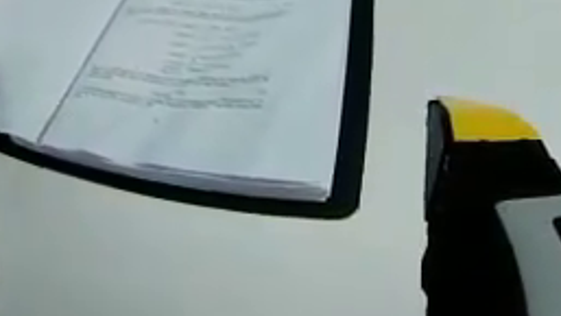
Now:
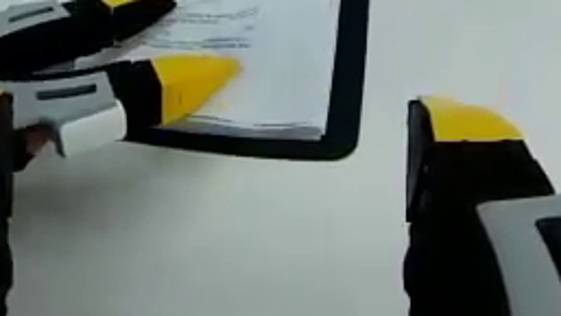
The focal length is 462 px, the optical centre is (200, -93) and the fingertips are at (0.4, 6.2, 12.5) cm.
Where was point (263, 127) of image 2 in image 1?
[271, 185]
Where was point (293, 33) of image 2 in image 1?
[302, 101]
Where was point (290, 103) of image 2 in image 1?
[297, 163]
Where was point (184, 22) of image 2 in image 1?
[197, 84]
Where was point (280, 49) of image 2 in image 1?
[289, 113]
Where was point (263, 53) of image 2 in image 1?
[273, 116]
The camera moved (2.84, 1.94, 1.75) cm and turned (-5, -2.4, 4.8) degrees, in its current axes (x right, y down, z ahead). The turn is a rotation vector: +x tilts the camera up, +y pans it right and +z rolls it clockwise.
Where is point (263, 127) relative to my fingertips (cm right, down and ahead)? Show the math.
Match in image 1: (271, 185)
Lens distortion: too large to triangulate
Depth by eye: about 19.2 cm
Right of the camera: about 2.8 cm
Down from the camera: about 10.0 cm
From the fingertips = (right, down, depth) - fingertips = (2.8, 10.0, 19.2) - (0.4, 6.2, 12.5) = (2.4, 3.8, 6.7) cm
Would the fingertips close on that exact spot? no
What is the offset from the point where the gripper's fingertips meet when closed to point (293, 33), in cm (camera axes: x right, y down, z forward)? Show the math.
Match in image 1: (302, 101)
Lens distortion: too large to triangulate
Depth by eye: about 22.8 cm
Right of the camera: about 4.8 cm
Down from the camera: about 6.5 cm
From the fingertips = (right, down, depth) - fingertips = (4.8, 6.5, 22.8) - (0.4, 6.2, 12.5) = (4.4, 0.3, 10.3) cm
Would the fingertips close on that exact spot? no
